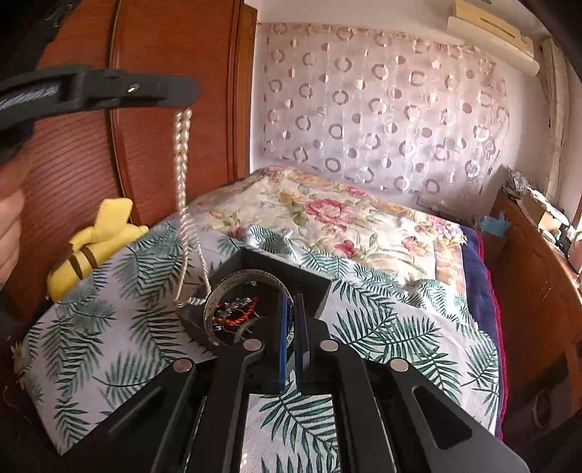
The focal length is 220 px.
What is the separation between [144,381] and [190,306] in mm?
113

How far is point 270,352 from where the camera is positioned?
0.079 meters

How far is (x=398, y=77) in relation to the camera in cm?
126.7

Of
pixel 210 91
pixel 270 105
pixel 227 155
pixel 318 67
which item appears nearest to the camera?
pixel 210 91

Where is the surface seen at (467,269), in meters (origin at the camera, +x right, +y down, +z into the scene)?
(0.823, 0.109, 0.792)

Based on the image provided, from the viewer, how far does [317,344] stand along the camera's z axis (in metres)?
0.081

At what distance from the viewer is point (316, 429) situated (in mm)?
164

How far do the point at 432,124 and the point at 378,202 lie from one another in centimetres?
98.4

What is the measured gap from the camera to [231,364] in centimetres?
6.8

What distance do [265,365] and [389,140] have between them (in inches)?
78.49

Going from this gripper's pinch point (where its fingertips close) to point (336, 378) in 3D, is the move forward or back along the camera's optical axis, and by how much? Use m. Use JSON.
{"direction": "back", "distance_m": 0.065}

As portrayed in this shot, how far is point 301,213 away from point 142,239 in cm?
77.3

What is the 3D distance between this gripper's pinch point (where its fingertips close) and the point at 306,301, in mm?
140

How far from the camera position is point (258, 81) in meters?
1.764

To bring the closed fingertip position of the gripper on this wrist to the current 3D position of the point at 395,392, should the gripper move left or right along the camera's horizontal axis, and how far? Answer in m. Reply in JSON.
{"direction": "right", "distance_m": 0.033}

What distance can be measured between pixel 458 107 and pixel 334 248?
1650 mm

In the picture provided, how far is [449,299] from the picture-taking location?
62.7cm

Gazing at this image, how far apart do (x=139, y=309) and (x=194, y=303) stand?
11.9 cm

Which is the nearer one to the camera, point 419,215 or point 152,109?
point 152,109

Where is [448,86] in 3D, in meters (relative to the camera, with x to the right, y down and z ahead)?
(1.261, -1.264, 1.091)

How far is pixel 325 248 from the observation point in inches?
33.05

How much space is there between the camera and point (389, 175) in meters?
1.782

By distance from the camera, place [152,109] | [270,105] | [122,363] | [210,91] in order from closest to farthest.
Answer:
1. [122,363]
2. [152,109]
3. [210,91]
4. [270,105]

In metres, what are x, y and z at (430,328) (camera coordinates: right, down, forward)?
(0.201, 0.118, 0.258)

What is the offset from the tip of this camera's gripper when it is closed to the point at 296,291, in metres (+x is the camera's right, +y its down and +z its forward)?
(0.007, 0.020, 0.141)

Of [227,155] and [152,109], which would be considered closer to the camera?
[152,109]
